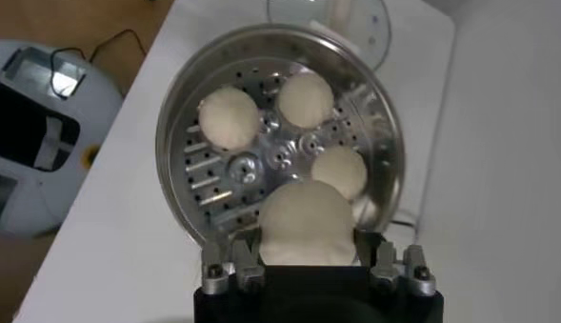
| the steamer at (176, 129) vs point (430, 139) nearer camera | steamer at (176, 129) |
